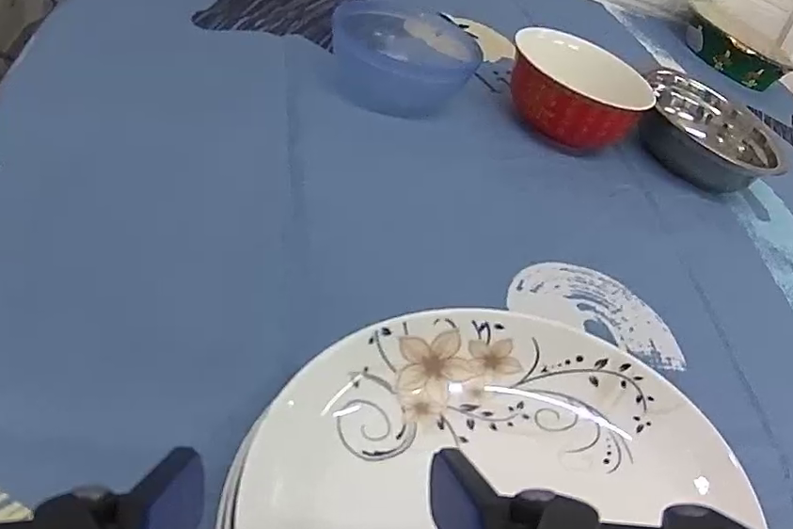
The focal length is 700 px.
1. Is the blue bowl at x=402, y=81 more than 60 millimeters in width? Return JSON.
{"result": true}
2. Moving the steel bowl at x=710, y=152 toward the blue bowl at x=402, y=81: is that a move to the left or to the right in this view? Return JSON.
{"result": "left"}
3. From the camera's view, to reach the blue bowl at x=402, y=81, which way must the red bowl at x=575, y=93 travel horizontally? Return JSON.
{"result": "left"}
